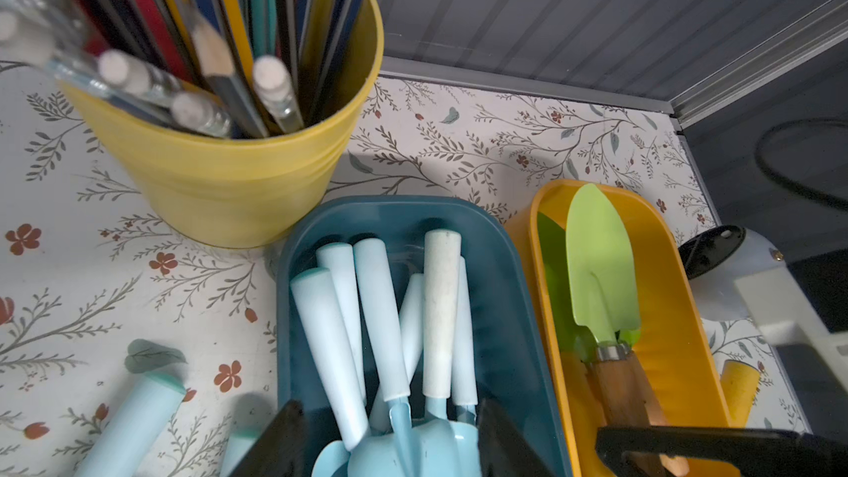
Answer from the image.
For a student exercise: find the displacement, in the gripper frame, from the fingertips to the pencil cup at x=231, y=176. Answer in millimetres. 51 millimetres left, 52 millimetres up and 43 millimetres forward to get there.
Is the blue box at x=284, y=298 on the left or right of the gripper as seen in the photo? Left!
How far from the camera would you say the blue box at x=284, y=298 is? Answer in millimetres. Somewhere near 175 millimetres.
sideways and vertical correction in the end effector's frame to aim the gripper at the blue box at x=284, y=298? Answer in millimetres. The in-plane displacement from the gripper axis to the blue box at x=284, y=298 amounts to 54 millimetres left and 22 millimetres down.
